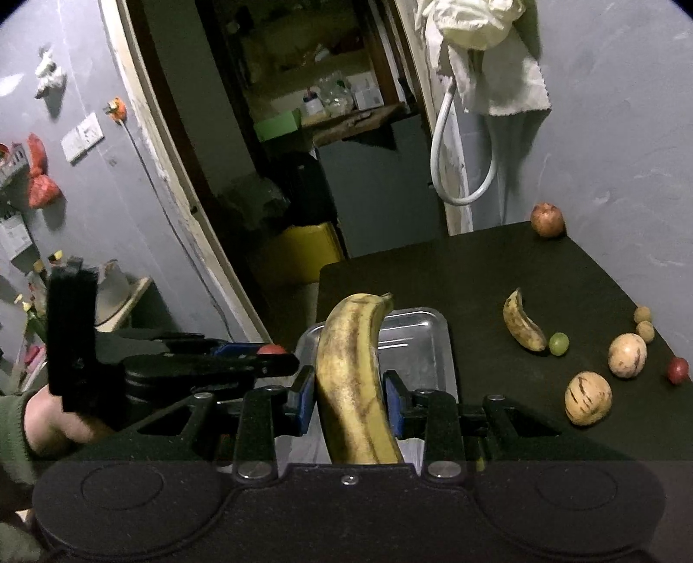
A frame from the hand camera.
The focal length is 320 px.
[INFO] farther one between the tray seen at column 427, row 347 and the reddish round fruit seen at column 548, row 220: the reddish round fruit
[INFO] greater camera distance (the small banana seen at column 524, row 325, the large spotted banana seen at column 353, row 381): the small banana
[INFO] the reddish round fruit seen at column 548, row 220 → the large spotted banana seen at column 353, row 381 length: 0.520m
